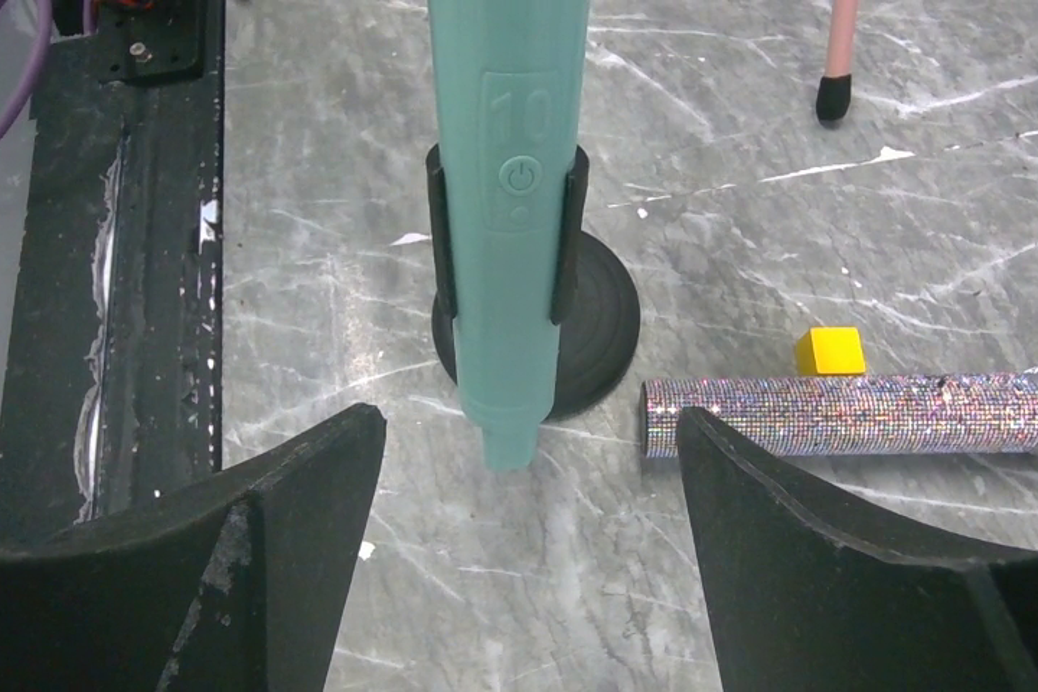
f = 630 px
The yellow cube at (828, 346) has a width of 0.033 m.
